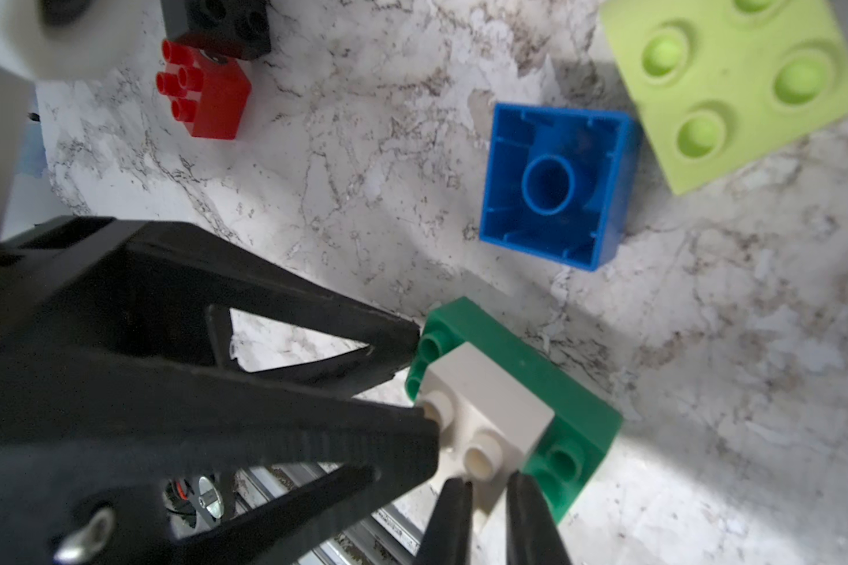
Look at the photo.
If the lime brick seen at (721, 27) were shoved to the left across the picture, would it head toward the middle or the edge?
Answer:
the middle
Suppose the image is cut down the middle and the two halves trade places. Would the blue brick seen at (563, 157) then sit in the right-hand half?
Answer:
no
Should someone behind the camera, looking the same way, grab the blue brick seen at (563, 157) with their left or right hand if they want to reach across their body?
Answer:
left
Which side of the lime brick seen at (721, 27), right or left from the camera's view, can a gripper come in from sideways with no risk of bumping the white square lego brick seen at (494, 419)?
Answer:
right
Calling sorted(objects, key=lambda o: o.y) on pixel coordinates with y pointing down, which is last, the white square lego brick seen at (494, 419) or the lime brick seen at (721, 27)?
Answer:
the white square lego brick
